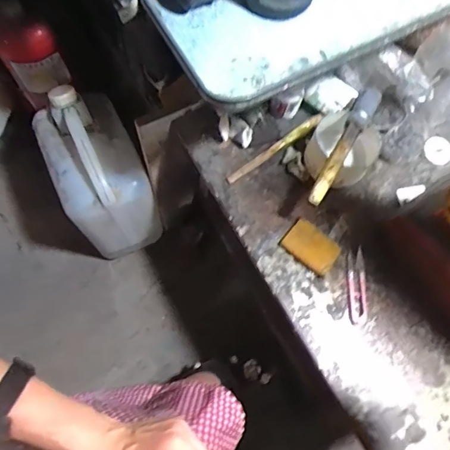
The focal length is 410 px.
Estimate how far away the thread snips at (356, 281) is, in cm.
54.0
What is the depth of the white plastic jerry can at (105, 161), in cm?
80.1
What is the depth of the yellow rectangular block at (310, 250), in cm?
55.3
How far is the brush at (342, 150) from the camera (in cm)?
52.7
